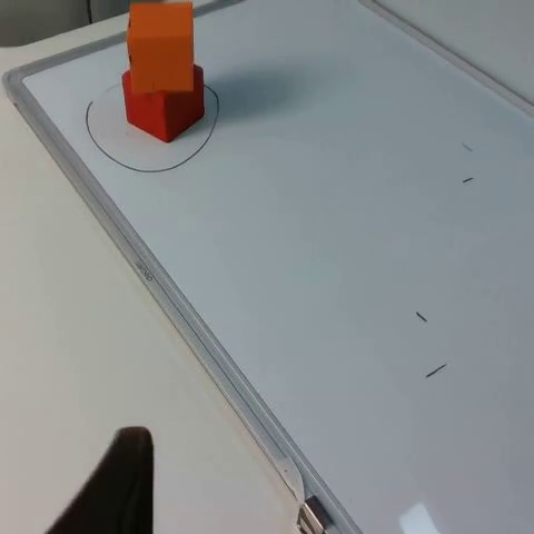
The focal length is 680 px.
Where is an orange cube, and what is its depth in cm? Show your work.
Position in the image: (159, 36)
Edge pixels: (128, 48), (193, 47)
Size in the image = sqrt((193 - 128)**2 + (48 - 47)**2) = 65 px
Physical size ~ 4.9 cm
Depth = focal length * physical size / size in the image = 680 * 4.9 / 65 = 51.3 cm
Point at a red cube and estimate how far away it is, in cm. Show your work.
Position in the image: (164, 114)
Edge pixels: (125, 108), (203, 101)
Size in the image = sqrt((203 - 125)**2 + (108 - 101)**2) = 78 px
Physical size ~ 6.8 cm
Depth = focal length * physical size / size in the image = 680 * 6.8 / 78 = 59.3 cm
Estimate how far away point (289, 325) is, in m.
0.465
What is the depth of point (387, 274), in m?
0.490
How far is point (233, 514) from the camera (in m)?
0.386
